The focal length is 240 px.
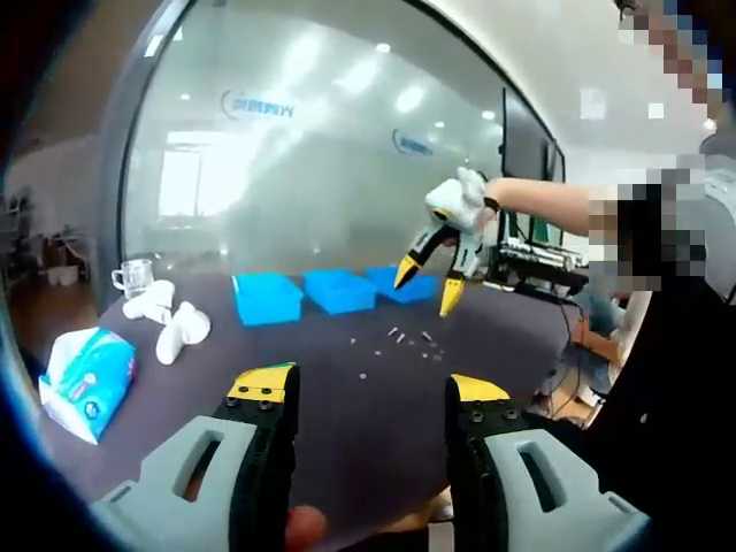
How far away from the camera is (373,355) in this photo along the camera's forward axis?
333 mm

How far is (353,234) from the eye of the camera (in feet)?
2.836

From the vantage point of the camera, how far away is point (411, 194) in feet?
3.228

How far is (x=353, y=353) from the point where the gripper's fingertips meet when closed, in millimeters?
223

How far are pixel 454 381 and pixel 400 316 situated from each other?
403mm

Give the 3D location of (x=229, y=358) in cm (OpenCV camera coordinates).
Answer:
(-19.4, 12.0, 26.7)

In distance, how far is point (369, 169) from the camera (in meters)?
0.842

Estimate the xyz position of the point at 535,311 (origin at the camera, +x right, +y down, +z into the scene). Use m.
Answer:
(0.442, 0.119, 0.561)

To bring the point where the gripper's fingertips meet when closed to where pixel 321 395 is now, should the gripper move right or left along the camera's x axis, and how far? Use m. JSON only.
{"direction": "left", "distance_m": 0.056}

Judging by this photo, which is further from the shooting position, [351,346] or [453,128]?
[453,128]

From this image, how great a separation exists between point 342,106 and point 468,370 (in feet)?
2.808

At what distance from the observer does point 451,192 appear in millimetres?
308

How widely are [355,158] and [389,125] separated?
21.5 cm

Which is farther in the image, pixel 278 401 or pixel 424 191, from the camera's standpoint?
pixel 424 191

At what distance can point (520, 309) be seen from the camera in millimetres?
568

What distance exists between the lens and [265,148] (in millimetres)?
614

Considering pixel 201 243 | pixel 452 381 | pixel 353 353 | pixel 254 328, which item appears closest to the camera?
pixel 452 381

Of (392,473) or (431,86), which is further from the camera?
(431,86)

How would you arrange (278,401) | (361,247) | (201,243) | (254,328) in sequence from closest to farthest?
(278,401) → (254,328) → (201,243) → (361,247)

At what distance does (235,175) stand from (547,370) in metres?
0.850

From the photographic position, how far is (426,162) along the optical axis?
99.5 centimetres

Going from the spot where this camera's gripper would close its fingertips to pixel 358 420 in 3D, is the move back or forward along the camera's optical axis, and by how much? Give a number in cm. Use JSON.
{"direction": "forward", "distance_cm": 8.0}

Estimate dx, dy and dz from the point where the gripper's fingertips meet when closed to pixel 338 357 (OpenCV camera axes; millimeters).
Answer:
(-48, 73, 196)

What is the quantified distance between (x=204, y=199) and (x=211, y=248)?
145 mm

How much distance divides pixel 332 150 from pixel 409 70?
1.914 ft

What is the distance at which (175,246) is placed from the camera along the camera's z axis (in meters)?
0.521

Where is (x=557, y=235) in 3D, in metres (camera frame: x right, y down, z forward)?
(2.590, -0.463, 2.744)
